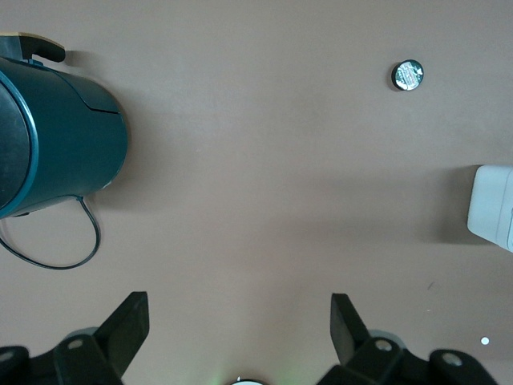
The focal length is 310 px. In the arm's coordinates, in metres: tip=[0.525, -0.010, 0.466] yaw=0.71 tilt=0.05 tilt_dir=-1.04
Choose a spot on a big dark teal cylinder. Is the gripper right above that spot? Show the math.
Big dark teal cylinder: at (57, 144)
Going straight down, the gripper lands at: (256, 195)
Offset right in the picture: about -0.252 m
Offset up in the picture: about 0.102 m
Picture right, in the arm's axes = (cos(yaw), sin(yaw)) = (cos(0.71), sin(0.71)) = (0.758, 0.652)
Picture up, in the arm's axes = (-sin(yaw), cos(yaw)) = (-0.652, 0.758)
Move = offset right * picture right + offset up * picture up = -0.252 * (0.758, 0.652) + 0.102 * (-0.652, 0.758) = (-0.258, -0.087) m
Target = tip + move = (0.525, -0.010) + (-0.258, -0.087) = (0.267, -0.097) m
Length of the move = sqrt((-0.258)^2 + (-0.087)^2) = 0.272 m
Lined up (within 0.02 m)? 0.272 >= 0.02, so no
